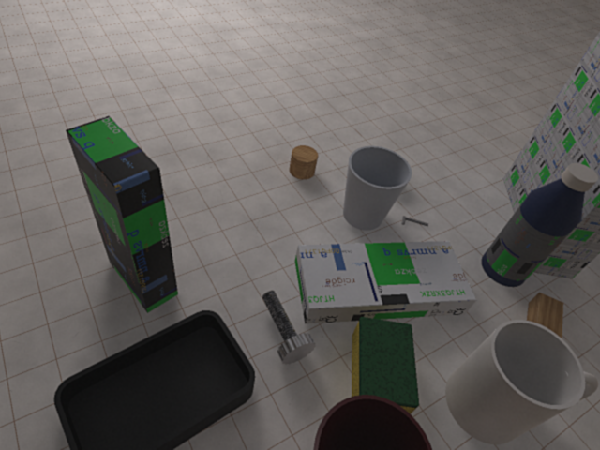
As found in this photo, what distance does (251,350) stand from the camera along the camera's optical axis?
45.1cm

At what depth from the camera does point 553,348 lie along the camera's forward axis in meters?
0.397

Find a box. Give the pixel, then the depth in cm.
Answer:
(127, 208), 34.5 cm

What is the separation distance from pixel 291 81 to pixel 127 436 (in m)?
0.652

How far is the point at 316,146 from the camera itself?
694 millimetres

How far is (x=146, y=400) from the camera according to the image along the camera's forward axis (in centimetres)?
40.1

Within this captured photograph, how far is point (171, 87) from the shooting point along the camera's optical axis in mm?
751

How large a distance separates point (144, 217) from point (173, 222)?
0.617ft

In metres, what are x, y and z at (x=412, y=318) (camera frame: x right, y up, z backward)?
(0.131, -0.109, -0.504)

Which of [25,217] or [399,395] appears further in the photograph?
[25,217]

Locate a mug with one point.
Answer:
[529,369]

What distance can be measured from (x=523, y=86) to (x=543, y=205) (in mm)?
573

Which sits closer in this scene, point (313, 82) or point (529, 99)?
point (313, 82)

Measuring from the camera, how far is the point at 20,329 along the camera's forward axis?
0.432 m

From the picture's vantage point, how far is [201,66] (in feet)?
2.661

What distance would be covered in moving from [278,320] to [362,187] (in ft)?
0.623

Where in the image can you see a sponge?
(384, 362)

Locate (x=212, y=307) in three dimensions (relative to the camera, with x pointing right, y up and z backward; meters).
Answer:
(-0.098, -0.093, -0.478)

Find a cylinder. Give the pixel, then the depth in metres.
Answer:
(303, 162), 0.612 metres

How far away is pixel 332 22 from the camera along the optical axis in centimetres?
101.7

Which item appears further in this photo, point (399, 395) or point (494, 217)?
point (494, 217)
